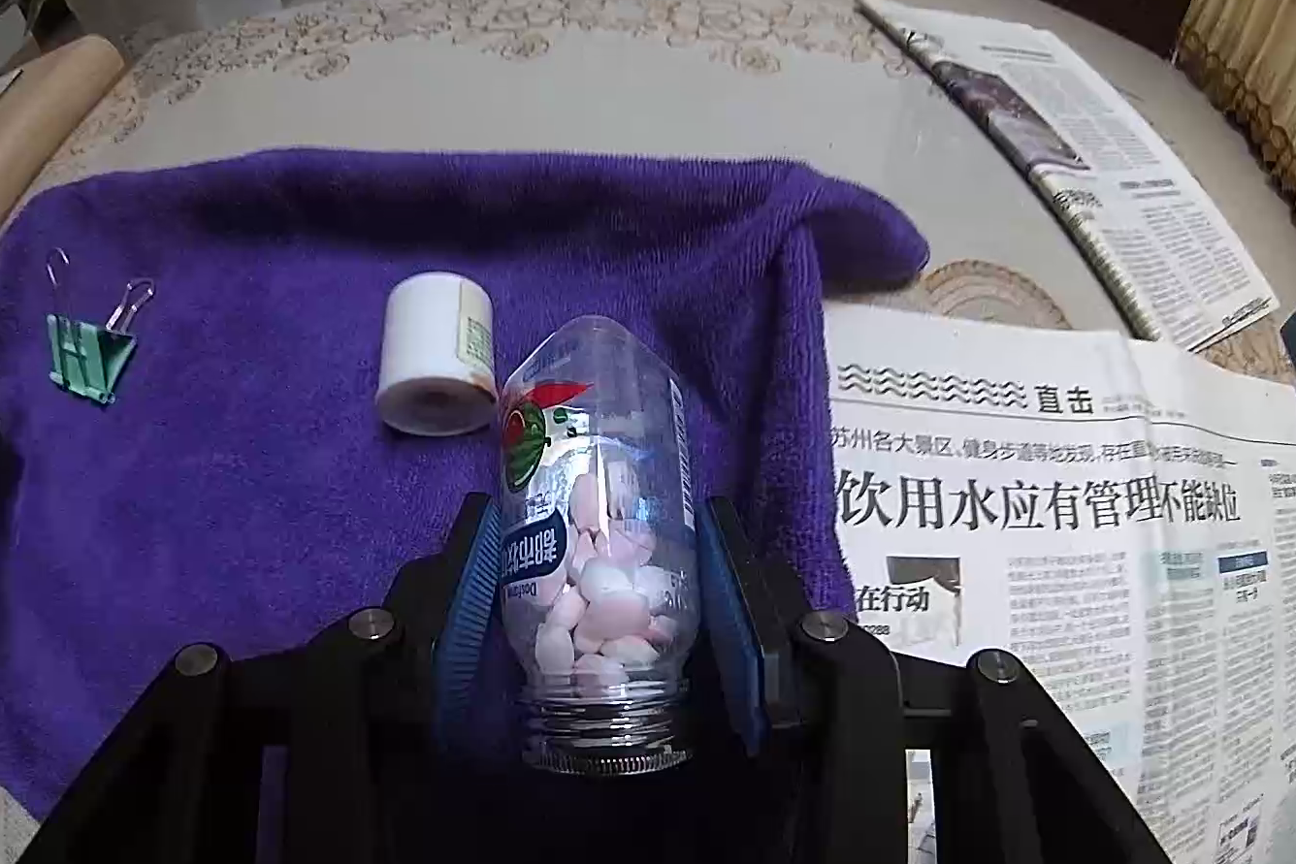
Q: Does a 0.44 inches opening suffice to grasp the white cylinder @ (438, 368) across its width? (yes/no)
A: no
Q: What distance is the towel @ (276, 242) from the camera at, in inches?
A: 7.2 inches
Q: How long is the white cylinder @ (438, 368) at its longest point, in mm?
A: 41 millimetres
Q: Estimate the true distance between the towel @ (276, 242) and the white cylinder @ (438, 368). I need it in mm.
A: 102 millimetres
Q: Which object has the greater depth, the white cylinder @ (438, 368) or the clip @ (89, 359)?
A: the clip
